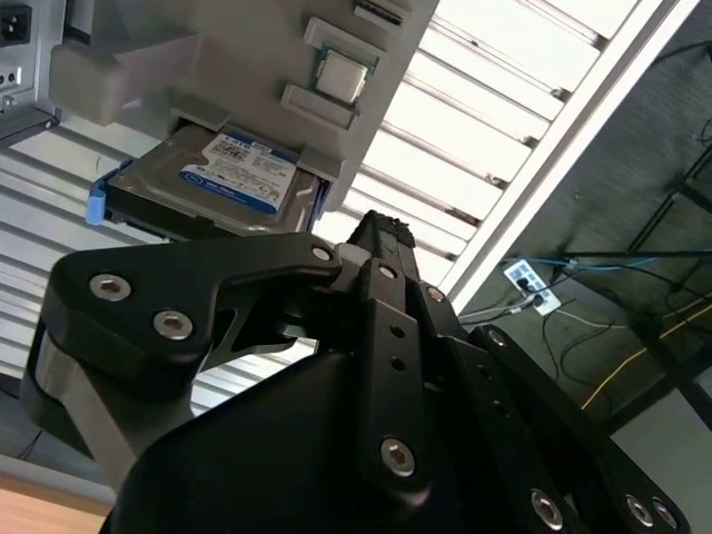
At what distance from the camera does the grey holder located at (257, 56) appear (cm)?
I'd estimate 31.8 centimeters.

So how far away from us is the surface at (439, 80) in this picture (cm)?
Close to 33.0 centimeters.

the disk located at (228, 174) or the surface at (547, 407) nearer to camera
It's the surface at (547, 407).

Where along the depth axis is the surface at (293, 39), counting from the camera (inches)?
Close to 12.3 inches.

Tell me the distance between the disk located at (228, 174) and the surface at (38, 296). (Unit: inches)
Just about 12.8 inches.

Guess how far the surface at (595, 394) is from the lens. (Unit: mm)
Roughly 1670 millimeters.

